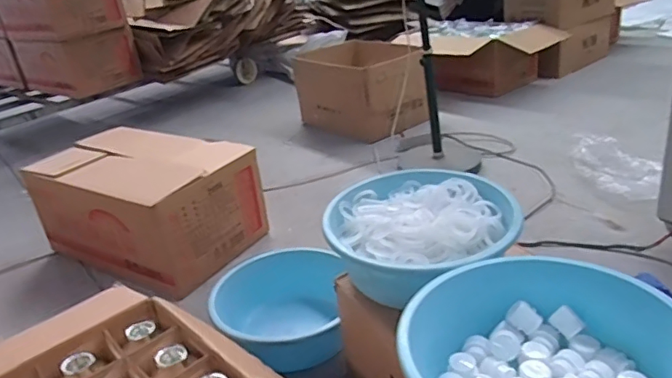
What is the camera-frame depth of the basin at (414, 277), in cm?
104.1
